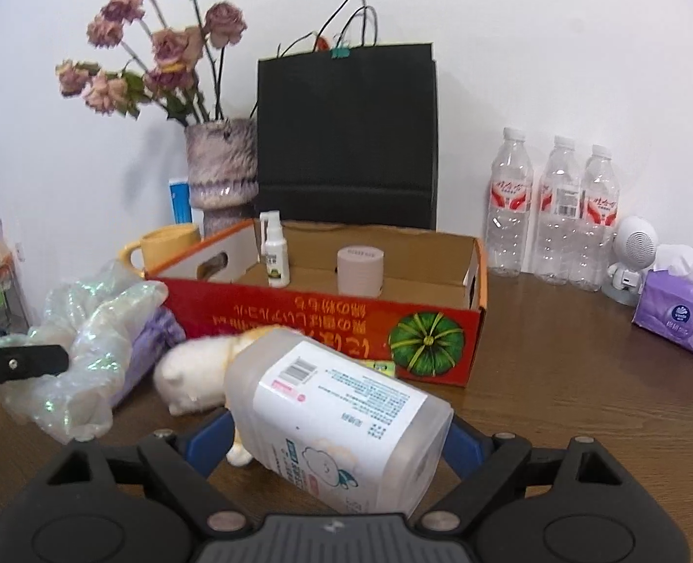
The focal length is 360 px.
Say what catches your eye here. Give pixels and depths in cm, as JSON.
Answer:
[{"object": "bottle", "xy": [336, 411], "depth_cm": 10.6}, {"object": "brown wooden table", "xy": [580, 366], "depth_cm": 30.1}, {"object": "red cardboard box", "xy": [336, 312], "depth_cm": 28.3}]

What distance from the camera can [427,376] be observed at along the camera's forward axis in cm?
28.1

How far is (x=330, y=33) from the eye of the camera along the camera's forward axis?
1.664ft

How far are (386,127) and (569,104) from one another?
0.985 ft

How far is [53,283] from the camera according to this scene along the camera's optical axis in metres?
1.054

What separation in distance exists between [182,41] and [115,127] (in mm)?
486

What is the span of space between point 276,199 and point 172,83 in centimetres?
24.1

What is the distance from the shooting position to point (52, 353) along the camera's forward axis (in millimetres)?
144

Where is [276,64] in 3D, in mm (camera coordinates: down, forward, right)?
(-315, 450, -95)

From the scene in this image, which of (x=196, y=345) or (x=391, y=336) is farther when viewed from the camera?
(x=391, y=336)

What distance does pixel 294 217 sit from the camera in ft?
1.700

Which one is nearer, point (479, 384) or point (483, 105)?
point (479, 384)

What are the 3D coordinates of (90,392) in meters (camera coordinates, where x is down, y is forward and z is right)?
(0.053, 0.146, -0.132)

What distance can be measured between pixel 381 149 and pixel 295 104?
0.137 m

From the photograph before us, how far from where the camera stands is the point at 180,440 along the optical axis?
0.093 meters

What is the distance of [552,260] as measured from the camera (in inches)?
19.75

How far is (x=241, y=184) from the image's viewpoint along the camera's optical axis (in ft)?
1.829

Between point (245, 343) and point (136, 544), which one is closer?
point (136, 544)
